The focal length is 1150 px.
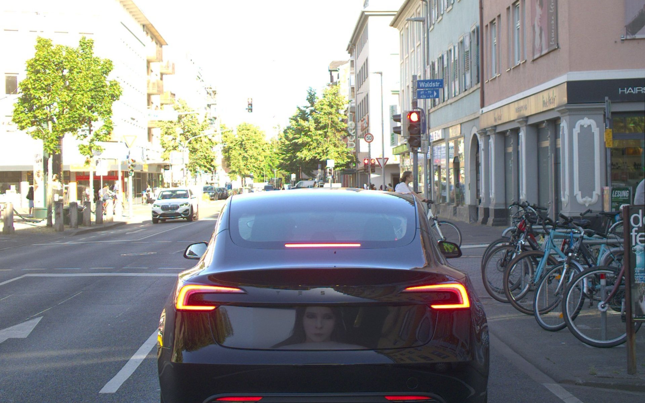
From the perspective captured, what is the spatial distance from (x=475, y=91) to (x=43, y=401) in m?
36.9

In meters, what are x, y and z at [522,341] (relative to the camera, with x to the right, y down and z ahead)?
(1.89, 1.34, 10.80)

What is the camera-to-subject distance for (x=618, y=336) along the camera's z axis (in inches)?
426

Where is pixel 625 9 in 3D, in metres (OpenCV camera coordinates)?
(7.14, -4.36, 26.93)

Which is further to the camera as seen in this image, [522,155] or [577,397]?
[522,155]

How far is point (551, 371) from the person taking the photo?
358 inches

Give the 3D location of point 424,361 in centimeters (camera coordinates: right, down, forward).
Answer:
(52, 82, 579)

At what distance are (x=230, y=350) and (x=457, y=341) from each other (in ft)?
3.75

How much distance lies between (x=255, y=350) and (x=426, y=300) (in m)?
0.91

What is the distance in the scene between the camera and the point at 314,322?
577cm

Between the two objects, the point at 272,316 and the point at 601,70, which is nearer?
the point at 272,316

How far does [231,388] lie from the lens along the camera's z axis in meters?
5.85

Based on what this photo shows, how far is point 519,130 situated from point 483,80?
7.26 metres

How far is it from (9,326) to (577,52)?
18528mm

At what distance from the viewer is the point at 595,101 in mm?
27099

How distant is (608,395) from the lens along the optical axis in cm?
826

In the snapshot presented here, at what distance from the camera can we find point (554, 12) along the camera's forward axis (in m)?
29.8

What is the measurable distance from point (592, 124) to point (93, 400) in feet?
68.7

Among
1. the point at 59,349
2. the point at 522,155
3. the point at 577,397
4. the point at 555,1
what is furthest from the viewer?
the point at 522,155

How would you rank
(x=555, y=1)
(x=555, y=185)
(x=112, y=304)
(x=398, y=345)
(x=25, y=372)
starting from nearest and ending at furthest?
(x=398, y=345), (x=25, y=372), (x=112, y=304), (x=555, y=1), (x=555, y=185)

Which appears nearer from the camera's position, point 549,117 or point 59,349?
point 59,349

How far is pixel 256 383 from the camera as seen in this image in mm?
5775

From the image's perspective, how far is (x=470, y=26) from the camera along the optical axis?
1765 inches
